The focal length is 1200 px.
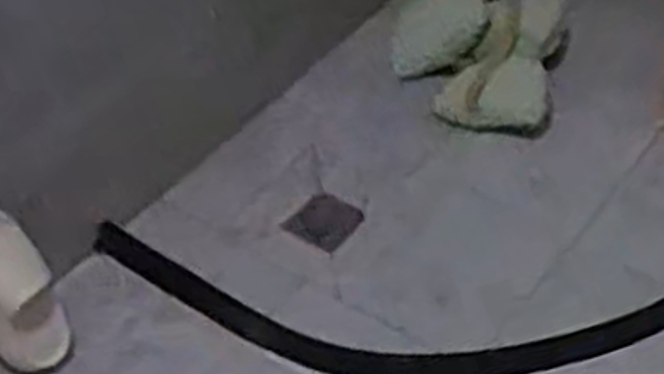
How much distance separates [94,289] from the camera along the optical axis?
1707 millimetres

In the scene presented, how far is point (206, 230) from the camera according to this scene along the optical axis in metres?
1.795

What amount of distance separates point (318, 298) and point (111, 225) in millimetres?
300

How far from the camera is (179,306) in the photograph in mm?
1695

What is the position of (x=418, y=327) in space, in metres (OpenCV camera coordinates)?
(0.121, 0.196, 1.670)

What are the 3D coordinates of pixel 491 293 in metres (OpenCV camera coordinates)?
(0.226, 0.151, 1.683)

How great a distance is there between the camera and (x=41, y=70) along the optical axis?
5.013 feet

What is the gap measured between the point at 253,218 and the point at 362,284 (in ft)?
0.684

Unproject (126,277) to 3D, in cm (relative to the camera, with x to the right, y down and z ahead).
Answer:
(-28.0, 12.7, 170.5)

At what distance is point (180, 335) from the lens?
1.668 metres

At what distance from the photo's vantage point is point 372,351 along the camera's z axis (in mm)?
1628

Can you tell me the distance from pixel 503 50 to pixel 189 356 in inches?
27.49

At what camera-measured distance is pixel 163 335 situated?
167.1cm

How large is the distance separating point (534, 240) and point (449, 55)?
0.361 m

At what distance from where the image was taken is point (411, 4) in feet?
6.723

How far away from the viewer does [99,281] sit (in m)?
1.710

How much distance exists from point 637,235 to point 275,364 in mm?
587
